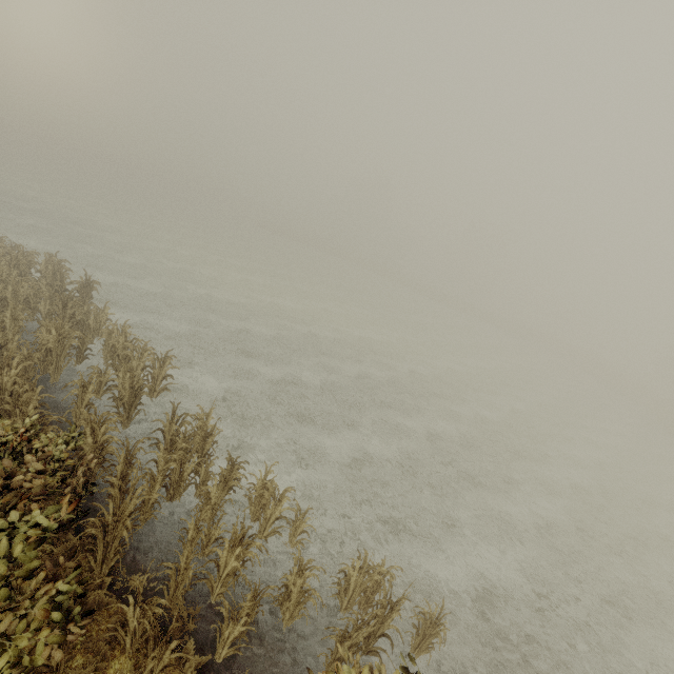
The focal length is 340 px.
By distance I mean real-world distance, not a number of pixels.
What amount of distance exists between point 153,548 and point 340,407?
354 inches

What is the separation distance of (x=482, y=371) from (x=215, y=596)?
27337mm

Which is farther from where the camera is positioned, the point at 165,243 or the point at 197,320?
the point at 165,243

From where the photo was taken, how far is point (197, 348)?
50.2 ft

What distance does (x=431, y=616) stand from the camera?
21.4 feet

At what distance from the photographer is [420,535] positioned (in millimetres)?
9922

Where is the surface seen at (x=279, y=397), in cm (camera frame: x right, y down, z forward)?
(-238, 251, 1395)

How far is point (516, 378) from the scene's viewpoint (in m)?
30.8

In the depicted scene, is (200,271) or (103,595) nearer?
(103,595)

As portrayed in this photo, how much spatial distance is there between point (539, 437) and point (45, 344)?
77.3 feet

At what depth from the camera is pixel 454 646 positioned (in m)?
7.40

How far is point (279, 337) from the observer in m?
19.8

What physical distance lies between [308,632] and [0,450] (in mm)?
6331

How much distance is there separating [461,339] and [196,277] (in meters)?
28.9

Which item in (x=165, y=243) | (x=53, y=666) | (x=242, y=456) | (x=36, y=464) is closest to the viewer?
(x=36, y=464)

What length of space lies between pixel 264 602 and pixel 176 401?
22.7 feet

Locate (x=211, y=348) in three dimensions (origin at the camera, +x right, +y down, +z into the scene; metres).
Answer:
(-5.88, 0.52, 15.74)

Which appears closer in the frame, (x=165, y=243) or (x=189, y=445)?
(x=189, y=445)

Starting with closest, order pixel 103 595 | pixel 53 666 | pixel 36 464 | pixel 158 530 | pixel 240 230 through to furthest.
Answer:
pixel 36 464 < pixel 53 666 < pixel 103 595 < pixel 158 530 < pixel 240 230

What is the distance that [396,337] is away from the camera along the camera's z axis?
29.6 metres

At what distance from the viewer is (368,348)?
23812 millimetres
